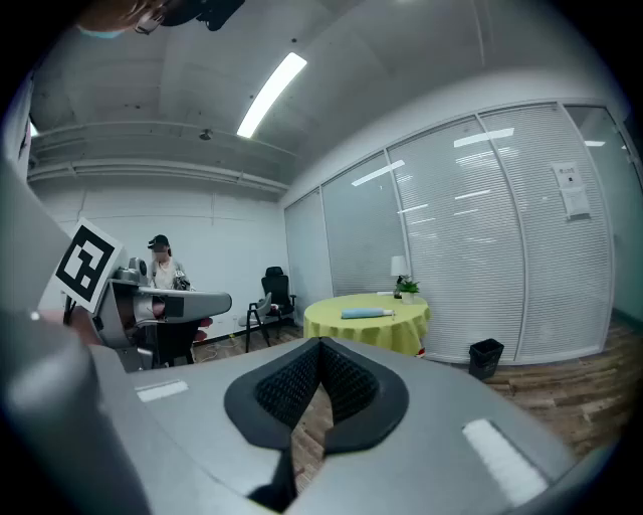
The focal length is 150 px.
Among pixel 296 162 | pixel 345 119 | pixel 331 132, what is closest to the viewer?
pixel 345 119

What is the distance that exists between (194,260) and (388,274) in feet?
9.463

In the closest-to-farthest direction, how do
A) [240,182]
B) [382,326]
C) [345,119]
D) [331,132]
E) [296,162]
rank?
[382,326] → [345,119] → [331,132] → [240,182] → [296,162]

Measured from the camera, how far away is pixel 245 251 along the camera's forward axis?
2656 millimetres

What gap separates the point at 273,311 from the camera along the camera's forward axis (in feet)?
7.905

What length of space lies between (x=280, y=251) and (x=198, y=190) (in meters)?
1.997

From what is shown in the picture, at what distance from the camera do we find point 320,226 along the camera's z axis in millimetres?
2330

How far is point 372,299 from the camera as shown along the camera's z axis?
1.388m

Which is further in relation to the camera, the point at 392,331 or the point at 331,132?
the point at 331,132

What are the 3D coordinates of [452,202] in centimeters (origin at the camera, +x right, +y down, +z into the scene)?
(121.6, -52.1, 111.0)

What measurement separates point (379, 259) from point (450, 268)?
0.752m

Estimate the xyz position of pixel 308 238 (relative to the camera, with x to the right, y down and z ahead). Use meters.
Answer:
(-0.219, -0.334, 2.544)

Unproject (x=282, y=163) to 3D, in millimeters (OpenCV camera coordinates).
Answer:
(-816, -1989, 2821)

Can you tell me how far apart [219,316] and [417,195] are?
10.750 feet

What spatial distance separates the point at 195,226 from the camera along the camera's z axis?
2.130 m

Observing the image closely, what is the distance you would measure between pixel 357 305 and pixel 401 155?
167.4 centimetres

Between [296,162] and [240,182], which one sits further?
[296,162]

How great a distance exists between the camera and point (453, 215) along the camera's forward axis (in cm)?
111.7

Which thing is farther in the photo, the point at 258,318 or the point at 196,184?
the point at 196,184

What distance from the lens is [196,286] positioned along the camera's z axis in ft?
6.703

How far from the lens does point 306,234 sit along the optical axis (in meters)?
2.575

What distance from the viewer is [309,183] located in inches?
96.91

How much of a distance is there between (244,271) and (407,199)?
2.735 metres
